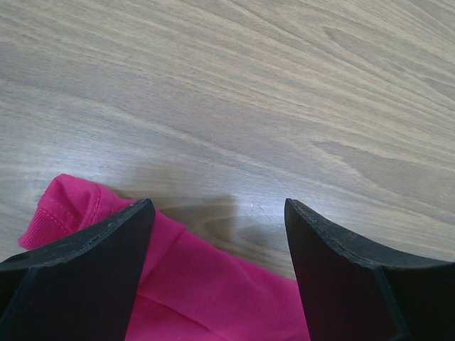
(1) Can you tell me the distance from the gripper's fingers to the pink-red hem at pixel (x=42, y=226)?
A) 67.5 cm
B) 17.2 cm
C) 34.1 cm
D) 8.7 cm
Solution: D
